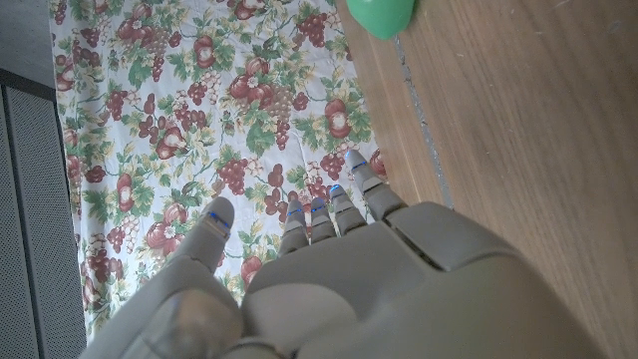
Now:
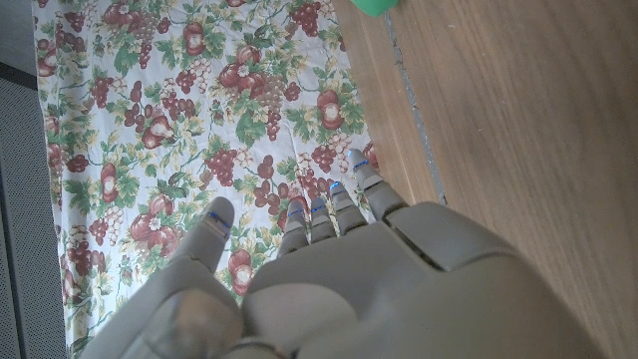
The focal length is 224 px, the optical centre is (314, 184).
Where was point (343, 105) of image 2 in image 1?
[350, 113]
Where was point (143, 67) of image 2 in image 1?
[156, 80]
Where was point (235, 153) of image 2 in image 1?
[246, 162]
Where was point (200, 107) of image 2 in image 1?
[212, 118]
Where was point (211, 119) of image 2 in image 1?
[222, 129]
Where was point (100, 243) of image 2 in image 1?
[117, 251]
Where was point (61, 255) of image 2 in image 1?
[81, 263]
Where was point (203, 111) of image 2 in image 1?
[214, 122]
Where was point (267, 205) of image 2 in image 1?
[278, 213]
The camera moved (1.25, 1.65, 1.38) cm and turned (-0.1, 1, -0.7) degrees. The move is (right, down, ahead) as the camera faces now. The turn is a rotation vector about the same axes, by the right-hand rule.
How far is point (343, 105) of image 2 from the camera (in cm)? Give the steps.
Match in image 1: (350, 113)
Lens distortion: small
Corrected for the turn = (350, 113) rotated by (0.1, -1, 0.7) degrees = (347, 113)
Parallax in y = 113 - 105 = 8 px, too small to triangulate
Depth ≈ 55.6 cm
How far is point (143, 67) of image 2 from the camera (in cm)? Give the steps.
Match in image 1: (156, 80)
Lens distortion: small, but non-square pixels can throw off triangulation
Depth ≈ 61.8 cm
